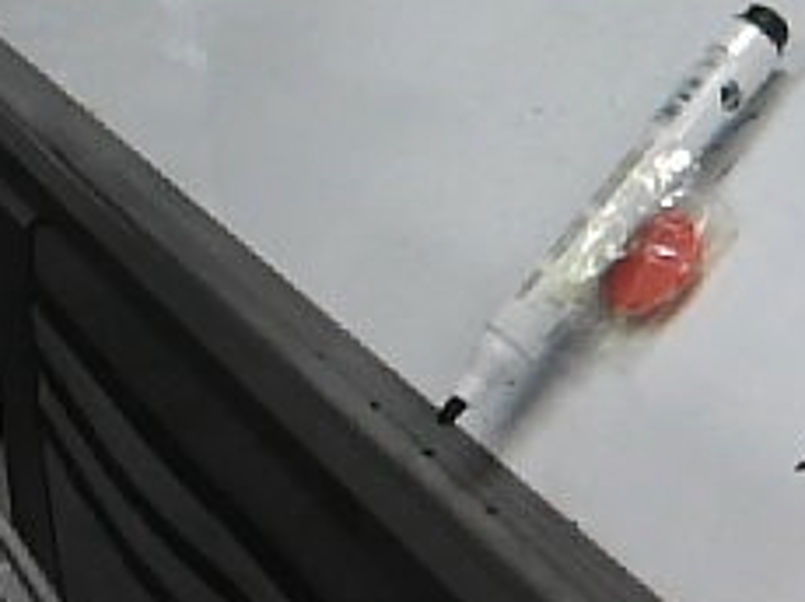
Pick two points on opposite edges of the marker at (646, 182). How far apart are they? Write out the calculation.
Actual size ≈ 12.8 cm
Edges: (461, 416), (780, 16)
Size in the image = √((780 − 461)² + (416 − 16)²) = 512 px
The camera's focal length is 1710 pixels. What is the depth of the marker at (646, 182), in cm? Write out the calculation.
Depth = focal length × actual size / size in the image = 1710 × 12.8 / 512 = 42.8 cm
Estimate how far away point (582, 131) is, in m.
0.471
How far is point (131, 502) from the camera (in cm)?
77.2
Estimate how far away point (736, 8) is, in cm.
45.9
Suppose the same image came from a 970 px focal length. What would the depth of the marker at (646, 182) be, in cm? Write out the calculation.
Depth = focal length × actual size / size in the image = 970 × 12.8 / 512 = 24.2 cm
